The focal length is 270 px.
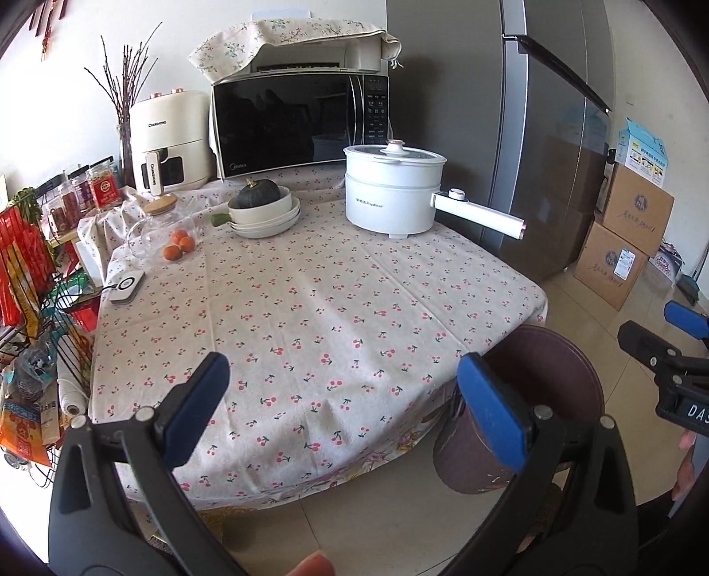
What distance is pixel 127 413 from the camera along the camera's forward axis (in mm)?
228

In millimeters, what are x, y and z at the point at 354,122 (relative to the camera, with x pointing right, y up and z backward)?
(30, 399, -615)

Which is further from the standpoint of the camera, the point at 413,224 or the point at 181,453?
the point at 413,224

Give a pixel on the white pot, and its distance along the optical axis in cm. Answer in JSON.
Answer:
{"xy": [392, 195], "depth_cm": 51.7}

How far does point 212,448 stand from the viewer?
0.22m

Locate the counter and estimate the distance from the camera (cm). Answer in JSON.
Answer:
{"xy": [310, 310], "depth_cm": 39.8}

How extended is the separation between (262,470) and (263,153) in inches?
24.69

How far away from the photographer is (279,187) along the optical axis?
24.39 inches

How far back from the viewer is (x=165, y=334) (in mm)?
344

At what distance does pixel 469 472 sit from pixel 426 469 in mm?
140

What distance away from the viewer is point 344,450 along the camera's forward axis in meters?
0.25

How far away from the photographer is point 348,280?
44.7 centimetres

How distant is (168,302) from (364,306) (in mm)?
331

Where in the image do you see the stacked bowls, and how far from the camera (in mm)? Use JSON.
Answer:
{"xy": [266, 212], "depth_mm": 544}

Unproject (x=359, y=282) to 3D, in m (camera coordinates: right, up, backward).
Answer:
(0.026, -0.006, -0.442)

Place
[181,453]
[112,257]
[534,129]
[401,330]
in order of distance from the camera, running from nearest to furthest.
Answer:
[181,453] < [401,330] < [534,129] < [112,257]

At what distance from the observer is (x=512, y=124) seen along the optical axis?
0.46 m

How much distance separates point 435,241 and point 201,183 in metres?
0.63

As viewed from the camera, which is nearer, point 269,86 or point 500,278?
point 500,278

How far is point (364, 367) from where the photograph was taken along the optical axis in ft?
1.00
